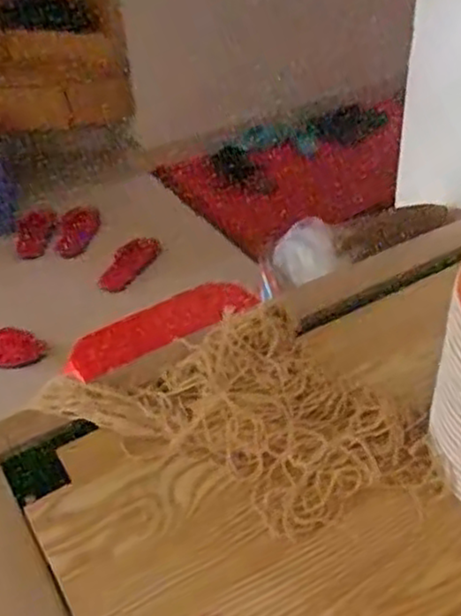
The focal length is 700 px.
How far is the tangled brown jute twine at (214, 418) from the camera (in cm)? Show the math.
Edges: (37, 403), (442, 488)
True size ≈ 37.4 cm
Apparent size = sqrt((442 - 37)^2 + (488 - 403)^2) = 414 px
Distance from the camera = focal length * true size / apparent size = 700 * 37.4 / 414 = 63.2 cm
